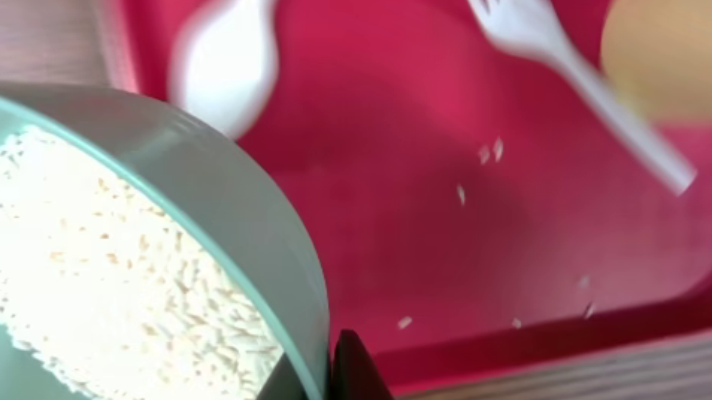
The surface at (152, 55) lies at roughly 18 cm from the camera.
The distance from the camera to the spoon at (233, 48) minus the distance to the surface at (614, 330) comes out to -7 cm.
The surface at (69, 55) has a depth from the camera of 18 cm.
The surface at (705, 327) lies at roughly 25 cm from the camera.
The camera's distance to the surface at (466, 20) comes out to 20 cm.
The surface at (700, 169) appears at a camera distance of 25 cm.
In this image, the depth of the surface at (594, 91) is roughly 22 cm.
